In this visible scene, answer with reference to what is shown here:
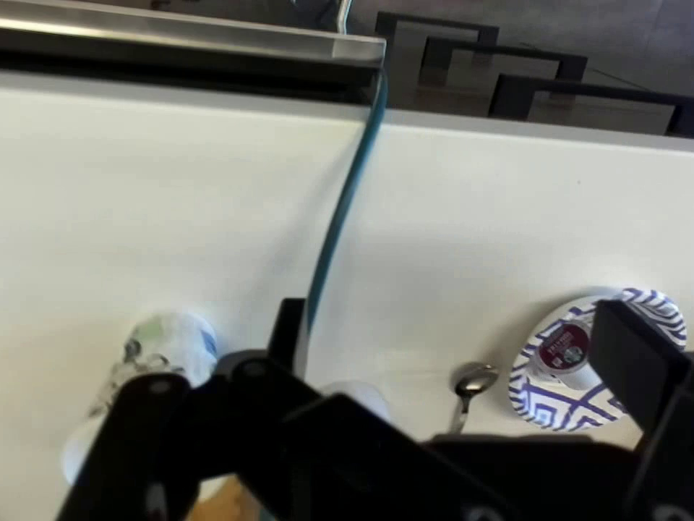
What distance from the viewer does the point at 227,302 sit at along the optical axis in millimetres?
384

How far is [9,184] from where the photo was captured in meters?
0.318

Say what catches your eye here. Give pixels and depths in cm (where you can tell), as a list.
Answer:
- white counter (99, 217): 33.7 cm
- patterned paper cup (170, 346): 34.2 cm
- white coffee pod (562, 349): 42.4 cm
- teal cable (343, 195)
- white paper bowl (554, 414): 46.7 cm
- metal spoon (476, 379): 44.8 cm

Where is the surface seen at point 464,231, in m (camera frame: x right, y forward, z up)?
(0.085, 0.386, 0.021)

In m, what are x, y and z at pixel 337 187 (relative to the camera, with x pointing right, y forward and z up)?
(-0.006, 0.352, 0.048)

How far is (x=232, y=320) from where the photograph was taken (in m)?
0.393

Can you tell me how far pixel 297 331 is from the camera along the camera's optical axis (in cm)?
13.4

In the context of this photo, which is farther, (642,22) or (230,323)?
(642,22)

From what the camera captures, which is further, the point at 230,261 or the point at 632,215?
the point at 632,215

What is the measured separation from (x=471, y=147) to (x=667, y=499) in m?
0.304

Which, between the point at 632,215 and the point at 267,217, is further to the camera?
the point at 632,215

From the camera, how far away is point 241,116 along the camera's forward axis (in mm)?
320

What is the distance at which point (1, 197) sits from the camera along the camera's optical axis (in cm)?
32.1

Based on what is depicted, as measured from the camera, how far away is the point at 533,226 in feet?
1.292

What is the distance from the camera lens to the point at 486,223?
386 mm

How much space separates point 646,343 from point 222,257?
0.284 metres

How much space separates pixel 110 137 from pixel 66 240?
0.077m

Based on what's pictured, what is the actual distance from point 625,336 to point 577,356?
0.299 m
